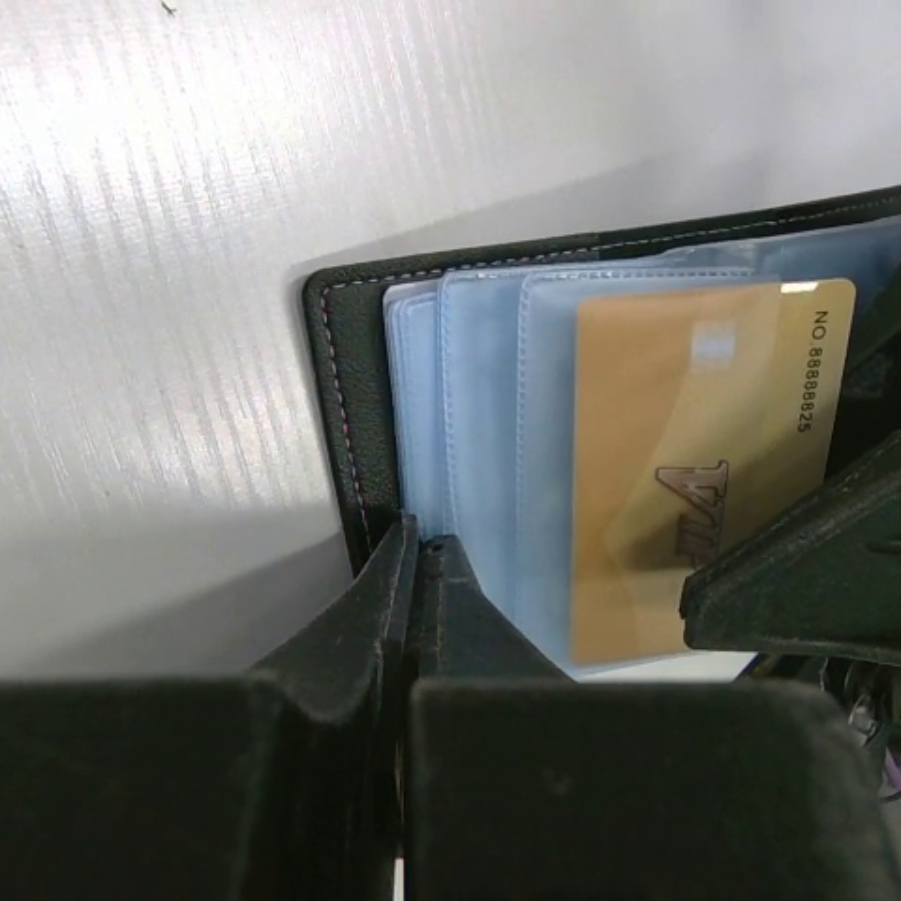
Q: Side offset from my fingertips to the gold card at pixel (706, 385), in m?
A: Right 0.051 m.
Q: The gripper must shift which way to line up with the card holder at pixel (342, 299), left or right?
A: Left.
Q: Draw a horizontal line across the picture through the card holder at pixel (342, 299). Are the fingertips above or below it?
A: Below.
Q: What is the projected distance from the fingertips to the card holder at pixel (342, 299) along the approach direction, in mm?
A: ~24 mm.
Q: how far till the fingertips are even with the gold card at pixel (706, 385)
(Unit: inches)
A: ~0.6 in.
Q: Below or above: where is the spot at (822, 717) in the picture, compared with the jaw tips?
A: Below.
